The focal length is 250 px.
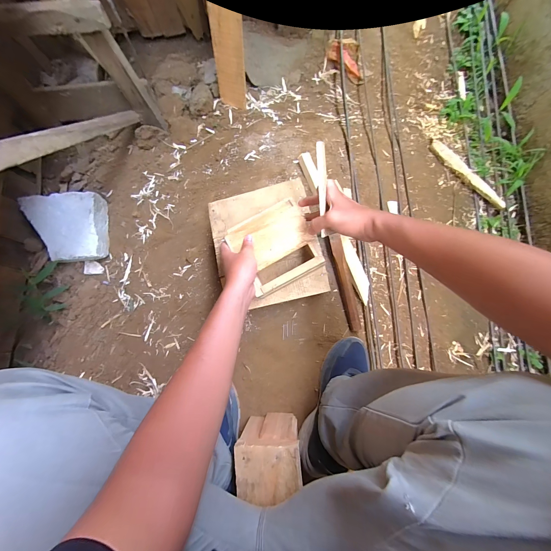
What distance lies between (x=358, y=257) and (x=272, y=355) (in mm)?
343

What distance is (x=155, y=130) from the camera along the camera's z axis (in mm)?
778

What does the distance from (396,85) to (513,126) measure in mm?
393

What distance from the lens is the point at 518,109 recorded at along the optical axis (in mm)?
759

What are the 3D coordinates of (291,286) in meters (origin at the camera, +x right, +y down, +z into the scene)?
(0.036, 0.023, 0.544)

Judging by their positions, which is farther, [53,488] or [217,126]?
[217,126]

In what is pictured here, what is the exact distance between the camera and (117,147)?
0.852 metres

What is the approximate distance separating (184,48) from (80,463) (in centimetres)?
126.7

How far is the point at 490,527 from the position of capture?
157 millimetres

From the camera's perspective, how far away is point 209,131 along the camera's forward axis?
80.6 centimetres

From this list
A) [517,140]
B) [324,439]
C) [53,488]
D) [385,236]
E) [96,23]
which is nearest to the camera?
[53,488]

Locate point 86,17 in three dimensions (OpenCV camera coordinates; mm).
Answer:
(-408, -556, 535)

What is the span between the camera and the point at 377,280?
697mm

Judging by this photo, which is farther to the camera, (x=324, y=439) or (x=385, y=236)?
(x=324, y=439)

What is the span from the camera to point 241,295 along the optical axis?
1.280 feet

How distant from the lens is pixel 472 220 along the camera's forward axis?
746mm

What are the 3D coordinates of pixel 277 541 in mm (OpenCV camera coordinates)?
(3, 338, 315)

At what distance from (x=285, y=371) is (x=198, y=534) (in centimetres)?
34.0

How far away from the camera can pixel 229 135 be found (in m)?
0.785

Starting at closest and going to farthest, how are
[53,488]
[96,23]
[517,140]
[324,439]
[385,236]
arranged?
[53,488] < [385,236] < [324,439] < [96,23] < [517,140]

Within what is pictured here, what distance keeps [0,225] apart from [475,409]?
1.030 m

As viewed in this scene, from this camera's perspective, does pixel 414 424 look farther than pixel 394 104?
No

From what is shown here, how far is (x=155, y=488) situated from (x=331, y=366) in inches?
16.68
